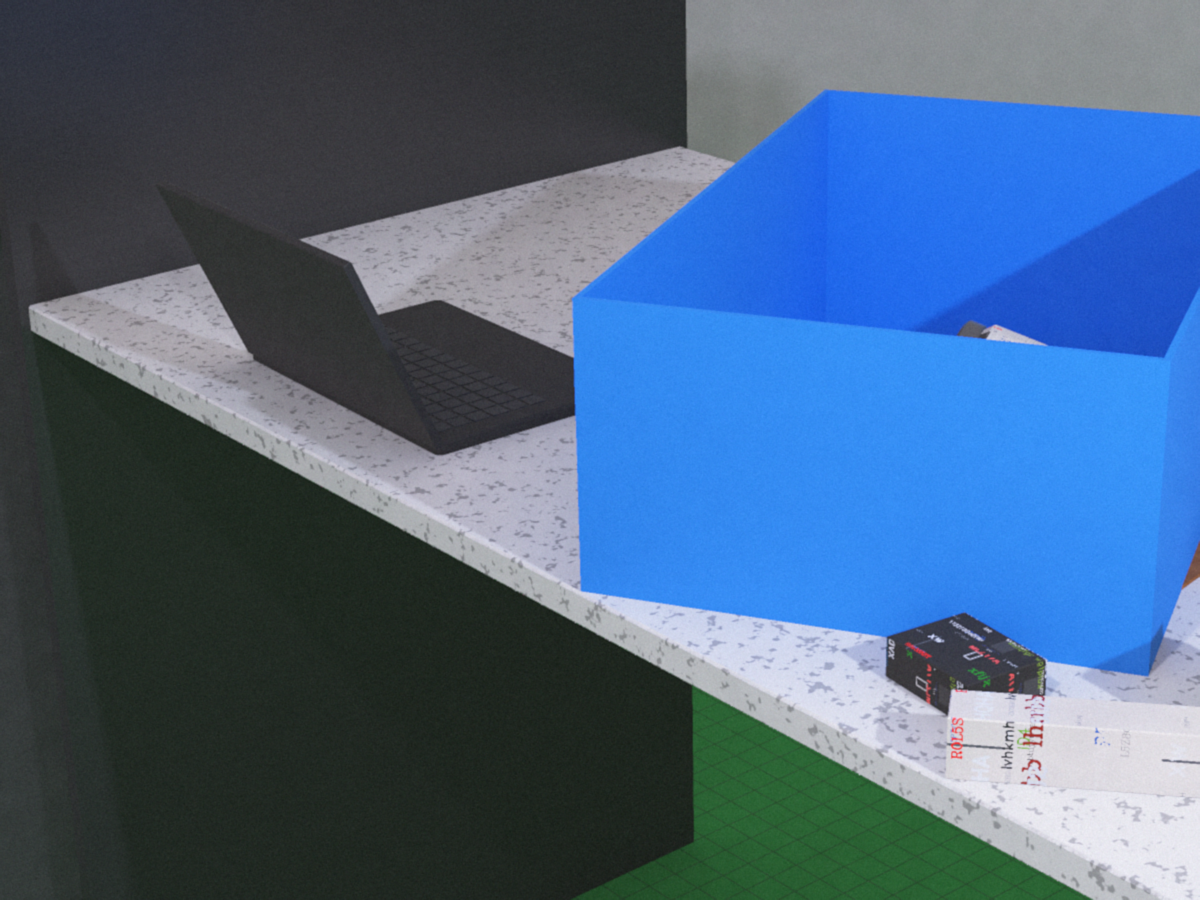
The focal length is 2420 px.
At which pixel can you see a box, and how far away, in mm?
(962, 661), 1542 mm

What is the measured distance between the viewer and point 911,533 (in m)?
1.606

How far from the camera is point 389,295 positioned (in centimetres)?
233.5

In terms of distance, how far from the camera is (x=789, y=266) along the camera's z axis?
2.094m

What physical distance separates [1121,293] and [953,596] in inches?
23.44

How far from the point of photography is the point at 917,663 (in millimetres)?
1553

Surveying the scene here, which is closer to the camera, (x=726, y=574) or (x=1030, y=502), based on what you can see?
(x=1030, y=502)

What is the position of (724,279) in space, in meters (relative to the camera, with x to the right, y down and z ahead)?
(0.099, -0.136, 1.927)

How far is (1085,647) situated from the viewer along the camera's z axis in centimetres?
158.9

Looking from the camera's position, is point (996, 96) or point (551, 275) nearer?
point (551, 275)

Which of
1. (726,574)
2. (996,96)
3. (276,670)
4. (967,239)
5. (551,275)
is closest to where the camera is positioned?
(726,574)

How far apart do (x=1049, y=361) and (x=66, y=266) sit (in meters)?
1.153

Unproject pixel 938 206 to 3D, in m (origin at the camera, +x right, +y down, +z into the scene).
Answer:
(0.300, -0.216, 2.145)

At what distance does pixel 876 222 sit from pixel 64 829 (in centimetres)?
142.9

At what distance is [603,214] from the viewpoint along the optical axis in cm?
256.7

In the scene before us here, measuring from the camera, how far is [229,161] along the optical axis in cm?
242.9

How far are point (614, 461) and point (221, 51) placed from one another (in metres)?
0.907

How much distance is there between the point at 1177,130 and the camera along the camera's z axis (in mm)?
2042
